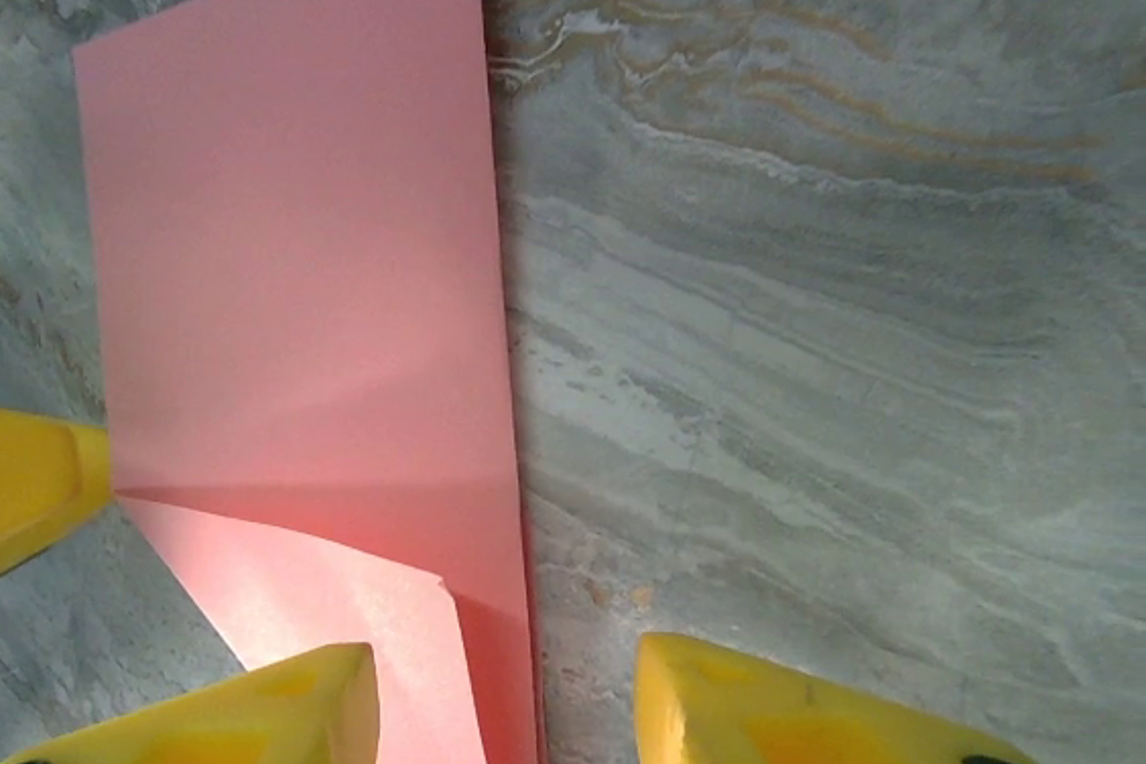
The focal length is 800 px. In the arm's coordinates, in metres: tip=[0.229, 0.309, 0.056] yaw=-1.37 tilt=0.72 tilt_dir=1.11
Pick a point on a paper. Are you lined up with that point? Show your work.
Paper: at (285, 126)
Going straight down, the gripper lands at: (648, 591)
Gap right in the picture: about -0.071 m
Gap up in the picture: about 0.084 m
Picture right, in the arm's axes = (cos(yaw), sin(yaw)) = (cos(-1.37), sin(-1.37)) = (0.199, -0.980)
Picture up, in the arm's axes = (-sin(yaw), cos(yaw)) = (0.980, 0.199)
Move = gap right * picture right + gap up * picture up = -0.071 * (0.199, -0.980) + 0.084 * (0.980, 0.199) = (0.068, 0.086) m
New position = tip + move = (0.229, 0.309) + (0.068, 0.086) = (0.297, 0.395) m
Length of the move = sqrt(0.068^2 + 0.086^2) = 0.110 m
Lined up (within 0.02 m)? 0.110 >= 0.02, so no
